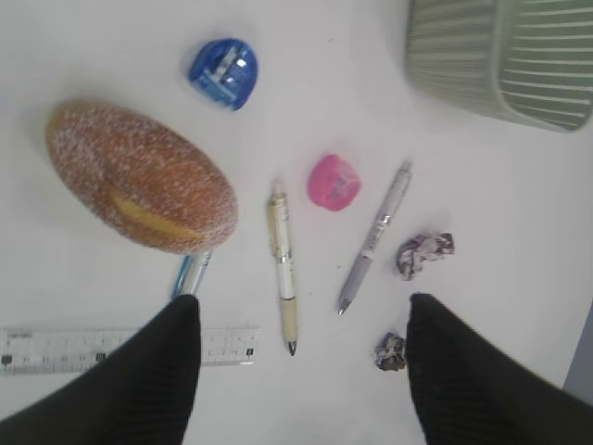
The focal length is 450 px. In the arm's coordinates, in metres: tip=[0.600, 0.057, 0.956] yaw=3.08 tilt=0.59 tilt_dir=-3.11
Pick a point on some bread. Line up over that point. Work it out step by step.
Bread: pixel (142, 177)
Where the gripper would land: (154, 200)
Error right in the picture: about -0.005 m
Error up in the picture: about 0.012 m
Picture right, in the arm's axes = (cos(yaw), sin(yaw)) = (cos(3.08), sin(3.08)) = (-0.998, 0.062)
Picture up, in the arm's axes = (-sin(yaw), cos(yaw)) = (-0.062, -0.998)
Move = error right * picture right + error up * picture up = -0.005 * (-0.998, 0.062) + 0.012 * (-0.062, -0.998) = (0.004, -0.012) m
New position = tip + move = (0.600, 0.057) + (0.004, -0.012) = (0.604, 0.045) m
Length of the move = sqrt(0.004^2 + (-0.012)^2) = 0.013 m
Already lined up (within 0.02 m)? 0.013 < 0.02, so yes
